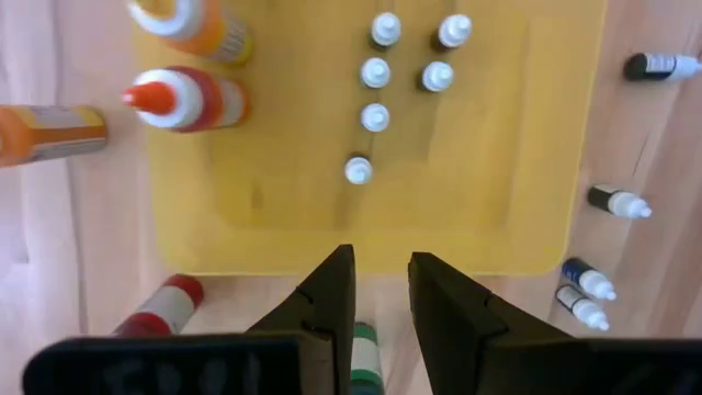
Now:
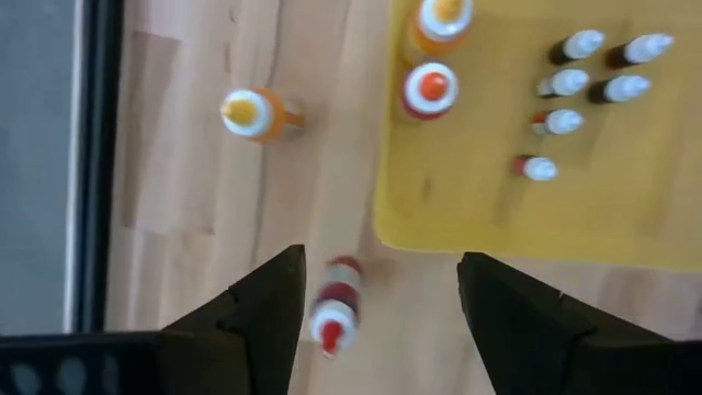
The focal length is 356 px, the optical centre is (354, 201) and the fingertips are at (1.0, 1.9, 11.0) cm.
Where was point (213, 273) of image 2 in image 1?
[37, 304]
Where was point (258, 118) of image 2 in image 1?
out of view
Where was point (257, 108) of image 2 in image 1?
out of view
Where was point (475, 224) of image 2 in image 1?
[317, 230]
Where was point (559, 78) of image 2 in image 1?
[364, 70]
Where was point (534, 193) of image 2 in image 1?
[372, 194]
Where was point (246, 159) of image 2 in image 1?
[49, 178]
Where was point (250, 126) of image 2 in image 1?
out of view
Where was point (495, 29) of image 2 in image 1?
[302, 17]
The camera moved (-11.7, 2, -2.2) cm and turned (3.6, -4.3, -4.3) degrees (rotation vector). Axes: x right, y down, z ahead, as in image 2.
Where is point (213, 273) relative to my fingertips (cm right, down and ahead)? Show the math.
In image 1: (37, 304)
Lens distortion: small
With the camera's turn undone = (37, 304) rotated by (-3.6, 4.3, 4.3) degrees = (70, 299)
Parallax in x = 70 - 213 = -143 px
Pixels from centre = 70 - 354 = -284 px
Depth = (focal length · move right - pixels from centre · move ahead) / parallax = (356 · (-11.7) - (-284) · (-2.2)) / (-143) = (-4165.2 - 624.8) / (-143) = -4790 / (-143) = 33.5 cm
Right of the camera = (x - centre x) · depth / focal length = (213 - 354) · 33.5 / 356 = -13.3 cm
Down from the camera = (y - centre y) · depth / focal length = (273 - 201) · 33.5 / 356 = 6.8 cm
From the fingertips = (right, down, depth) - fingertips = (-13.3, 6.8, 33.5) - (1.0, 1.9, 11.0) = (-14.3, 4.9, 22.5) cm
Between the fingers? no
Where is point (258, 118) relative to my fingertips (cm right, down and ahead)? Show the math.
In image 1: out of view, so can't triangulate
Depth by eye ≈ 20.8 cm
Right of the camera = (x - centre x) · depth / focal length = (258 - 354) · 20.8 / 356 = -5.6 cm
Down from the camera = (y - centre y) · depth / focal length = (118 - 201) · 20.8 / 356 = -4.8 cm
From the fingertips = (right, down, depth) - fingertips = (-5.6, -4.8, 20.8) - (1.0, 1.9, 11.0) = (-6.6, -6.7, 9.8) cm
Between the fingers? no
